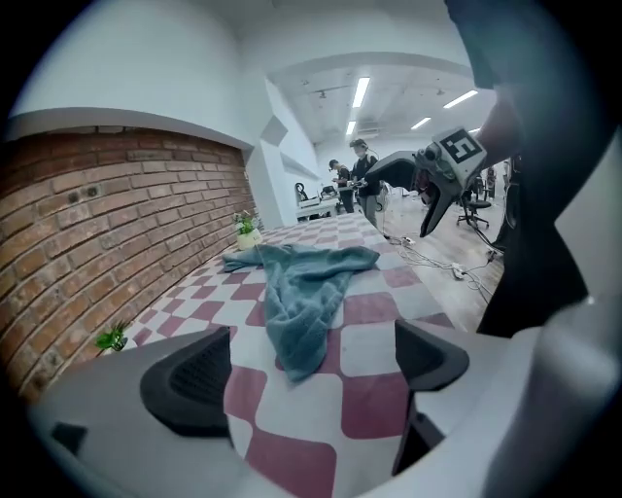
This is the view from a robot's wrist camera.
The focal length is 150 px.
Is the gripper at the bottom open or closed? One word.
Open

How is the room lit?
Brightly, by ceiling lights

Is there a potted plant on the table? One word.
Yes

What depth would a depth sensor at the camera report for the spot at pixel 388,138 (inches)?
Approximately 169.1 inches

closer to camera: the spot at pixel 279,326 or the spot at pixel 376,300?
The spot at pixel 279,326

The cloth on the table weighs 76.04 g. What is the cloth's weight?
76.04 g

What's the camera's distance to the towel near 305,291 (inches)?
Approximately 11.0 inches

